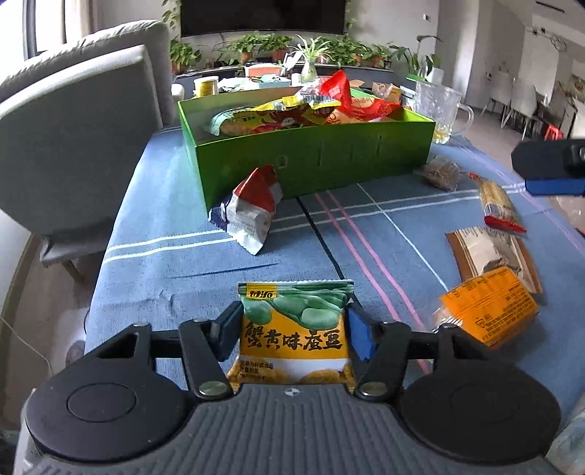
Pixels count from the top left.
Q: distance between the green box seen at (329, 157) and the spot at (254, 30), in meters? They're about 2.554 meters apart.
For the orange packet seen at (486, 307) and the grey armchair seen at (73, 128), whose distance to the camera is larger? The grey armchair, by depth.
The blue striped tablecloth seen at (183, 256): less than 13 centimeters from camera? Nope
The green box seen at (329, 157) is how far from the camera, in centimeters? That's 24.9 centimeters.
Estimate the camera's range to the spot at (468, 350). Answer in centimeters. Estimated at 7.5 centimeters.
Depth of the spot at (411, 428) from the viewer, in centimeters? It's 4.4 centimeters away.
